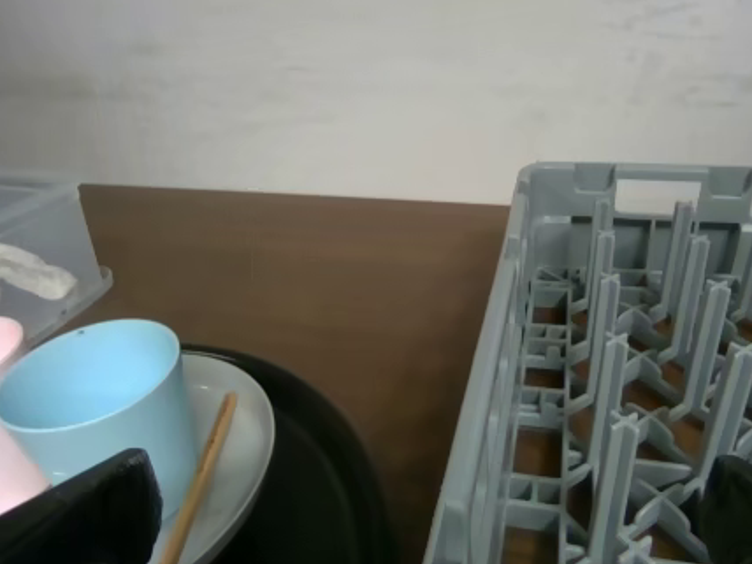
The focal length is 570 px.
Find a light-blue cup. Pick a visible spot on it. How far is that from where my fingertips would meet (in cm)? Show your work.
Where the fingertips would meet: at (426, 481), depth ≈ 9.5 cm
Light-blue cup: at (90, 397), depth ≈ 27.9 cm
Ahead = object depth − fingertip depth = 27.9 − 9.5 = 18.4 cm
Right of the fingertips ≈ -16.6 cm
Down from the fingertips ≈ 2.7 cm
Total distance = √(ahead² + right² + down²) = √(18.4² + (-16.6)² + 2.7²) = 24.9 cm
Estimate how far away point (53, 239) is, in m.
0.44
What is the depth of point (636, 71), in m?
0.53
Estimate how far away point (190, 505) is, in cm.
27.2
